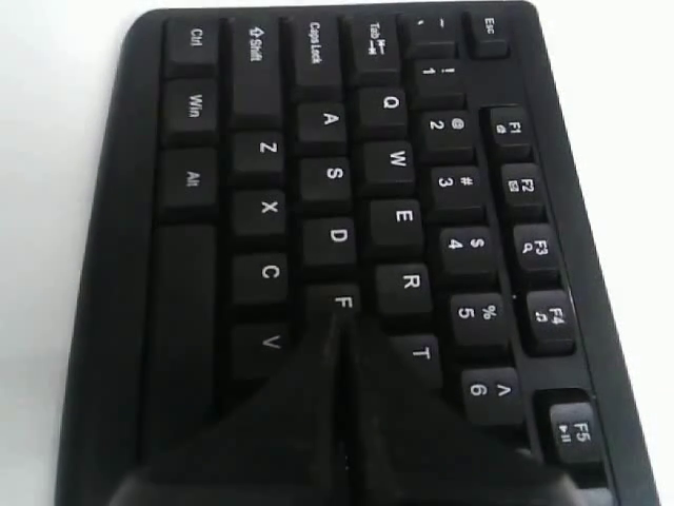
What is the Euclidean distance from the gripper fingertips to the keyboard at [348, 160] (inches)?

2.5 in

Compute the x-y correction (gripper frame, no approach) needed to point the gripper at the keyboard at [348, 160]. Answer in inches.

right: 0.1 in, up: 1.6 in

